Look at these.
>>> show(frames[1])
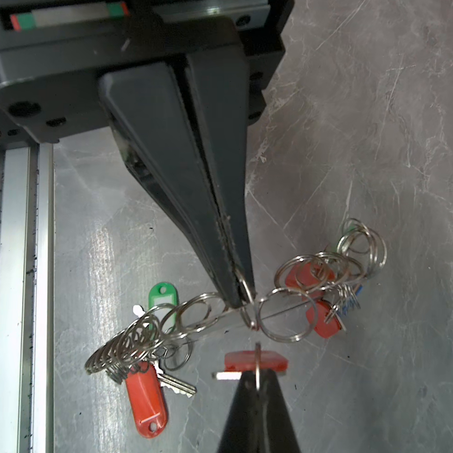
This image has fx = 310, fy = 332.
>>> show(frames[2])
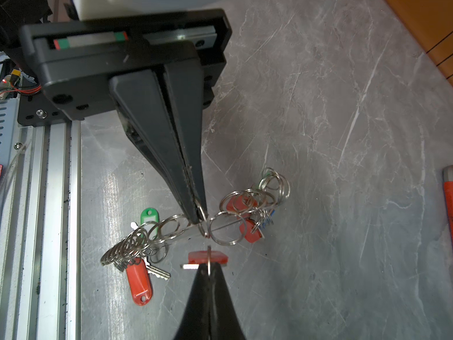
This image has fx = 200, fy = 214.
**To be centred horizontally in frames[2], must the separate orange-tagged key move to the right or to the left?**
Right.

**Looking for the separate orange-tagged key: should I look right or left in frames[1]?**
Left.

